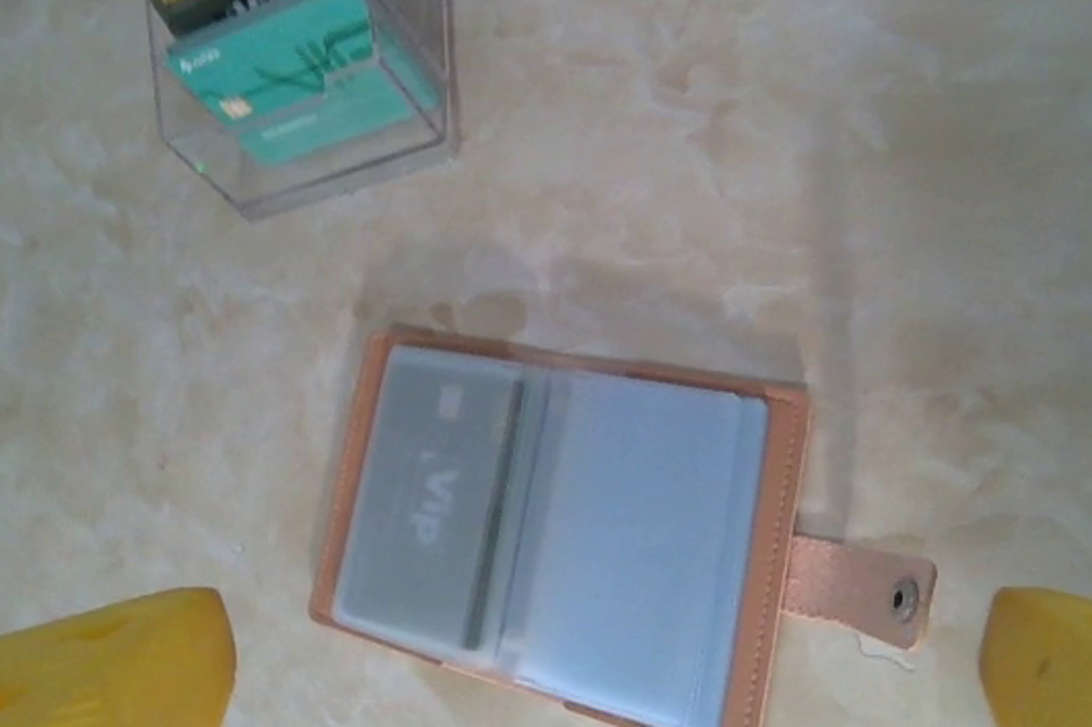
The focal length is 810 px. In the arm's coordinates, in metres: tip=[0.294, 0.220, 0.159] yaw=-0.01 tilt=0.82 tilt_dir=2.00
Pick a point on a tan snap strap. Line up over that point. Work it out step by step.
Tan snap strap: pixel (860, 583)
Where the gripper would land: (823, 582)
Error right in the image ≈ 0.011 m
Error up in the image ≈ 0.000 m
Image right, in the arm's axes = (cos(yaw), sin(yaw)) = (cos(-0.01), sin(-0.01)) = (1.000, -0.010)
Image up, in the arm's axes = (-sin(yaw), cos(yaw)) = (0.010, 1.000)
Move = error right × image right + error up × image up = 0.011 × (1.000, -0.010) + 0.000 × (0.010, 1.000) = (0.011, 0.000) m
Target = tip + move = (0.294, 0.220) + (0.011, 0.000) = (0.305, 0.220) m
Distance to move = √(0.011² + 0.000²) = 0.011 m
Lined up to begin with (within 0.02 m)? 0.011 < 0.02, so yes
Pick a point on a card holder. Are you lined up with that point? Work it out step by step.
Card holder: pixel (561, 542)
Where the gripper would land: (823, 582)
Error right in the image ≈ -0.076 m
Error up in the image ≈ 0.011 m
Image right, in the arm's axes = (cos(yaw), sin(yaw)) = (cos(-0.01), sin(-0.01)) = (1.000, -0.010)
Image up, in the arm's axes = (-sin(yaw), cos(yaw)) = (0.010, 1.000)
Move = error right × image right + error up × image up = -0.076 × (1.000, -0.010) + 0.011 × (0.010, 1.000) = (-0.076, 0.012) m
Target = tip + move = (0.294, 0.220) + (-0.076, 0.012) = (0.218, 0.232) m
Distance to move = √((-0.076)² + 0.012²) = 0.077 m
Lined up (within 0.02 m)? 0.077 ≥ 0.02, so no
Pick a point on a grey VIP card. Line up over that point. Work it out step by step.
Grey VIP card: pixel (429, 491)
Where the gripper would land: (823, 582)
Error right in the image ≈ -0.124 m
Error up in the image ≈ 0.028 m
Image right, in the arm's axes = (cos(yaw), sin(yaw)) = (cos(-0.01), sin(-0.01)) = (1.000, -0.010)
Image up, in the arm's axes = (-sin(yaw), cos(yaw)) = (0.010, 1.000)
Move = error right × image right + error up × image up = -0.124 × (1.000, -0.010) + 0.028 × (0.010, 1.000) = (-0.124, 0.029) m
Target = tip + move = (0.294, 0.220) + (-0.124, 0.029) = (0.170, 0.249) m
Distance to move = √((-0.124)² + 0.029²) = 0.127 m
Lined up to begin with (within 0.02 m)? 0.127 ≥ 0.02, so no
